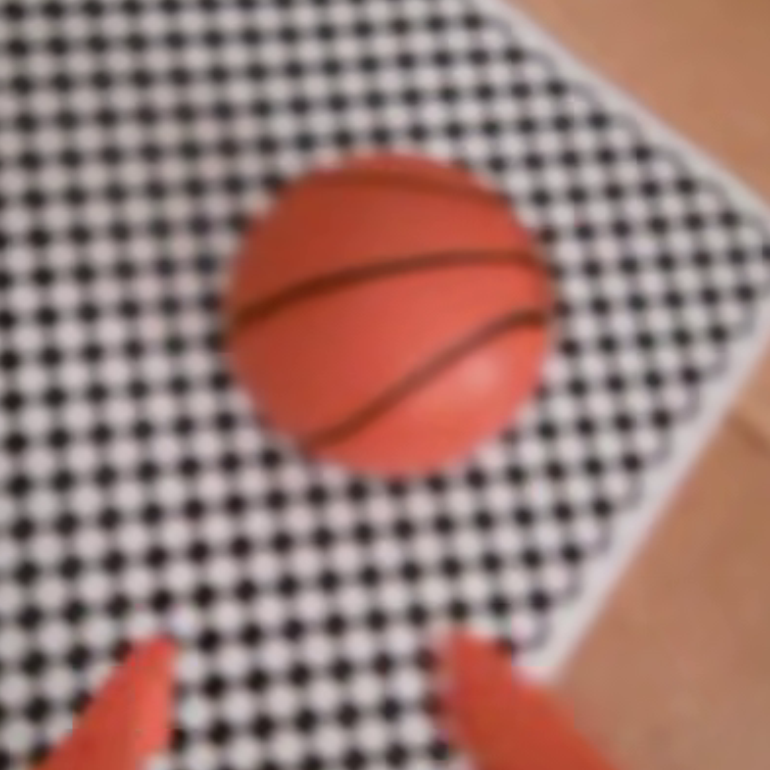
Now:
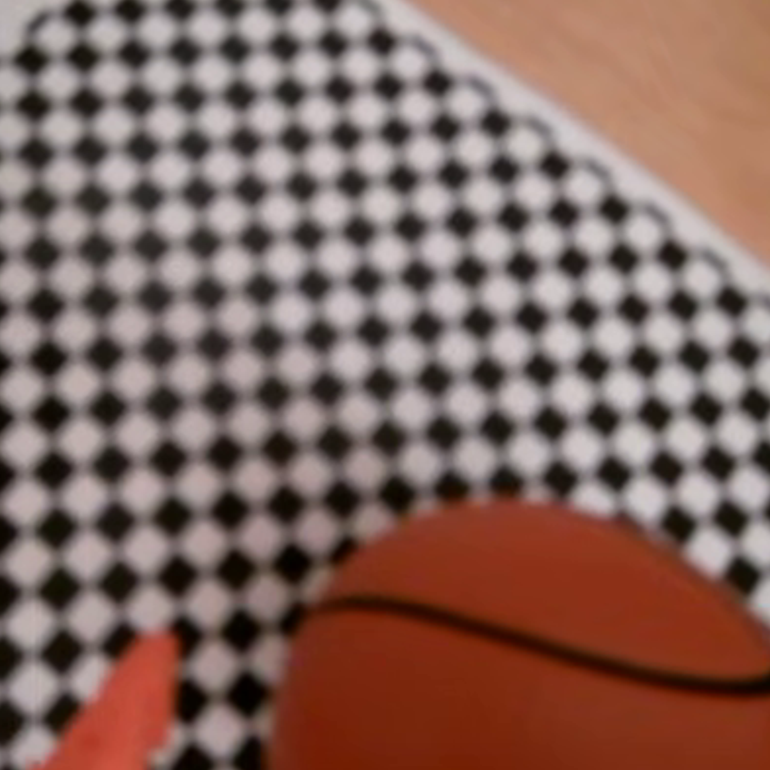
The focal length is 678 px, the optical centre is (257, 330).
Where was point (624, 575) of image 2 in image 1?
[429, 181]
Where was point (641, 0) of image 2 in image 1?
out of view
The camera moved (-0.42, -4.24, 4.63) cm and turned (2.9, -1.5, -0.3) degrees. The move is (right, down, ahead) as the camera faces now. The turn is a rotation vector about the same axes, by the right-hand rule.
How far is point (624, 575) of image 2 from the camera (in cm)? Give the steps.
In image 1: (429, 181)
Lens distortion: small
Corrected for the turn = (429, 181) rotated by (-2.9, 1.5, 0.3) degrees = (447, 217)
Parallax in y = 217 - 575 = -358 px
Pixels from centre = 217 - 330 = -113 px
Depth = (focal length × move down - pixels from centre × move ahead) / parallax = (678 × (-4.24) - (-113) × 4.63) / (-358) = (-2874.72 - (-523.19)) / (-358) = -2351.53 / (-358) = 6.6 cm
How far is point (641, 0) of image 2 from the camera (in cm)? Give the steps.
In image 1: out of view, so can't triangulate
Estimated depth ≈ 14.0 cm
